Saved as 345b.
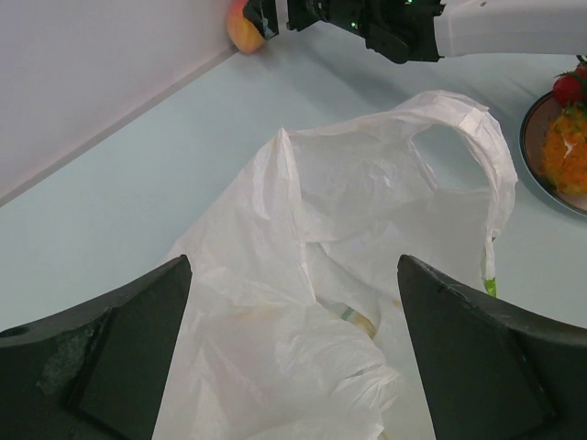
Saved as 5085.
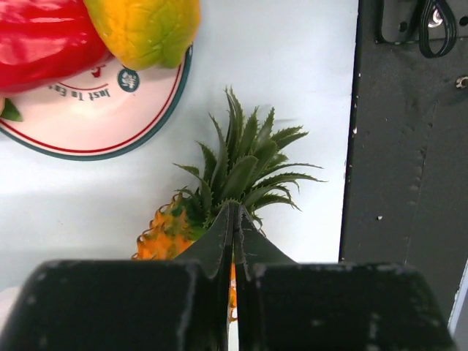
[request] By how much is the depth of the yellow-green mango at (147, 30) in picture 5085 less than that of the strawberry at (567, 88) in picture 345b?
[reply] 25.1 centimeters.
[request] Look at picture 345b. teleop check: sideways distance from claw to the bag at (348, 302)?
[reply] Right: 6.2 centimeters.
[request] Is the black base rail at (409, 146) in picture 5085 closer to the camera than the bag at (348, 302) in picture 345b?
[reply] Yes.
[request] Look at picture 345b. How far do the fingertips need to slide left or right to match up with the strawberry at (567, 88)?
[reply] Right: 31.0 centimeters.
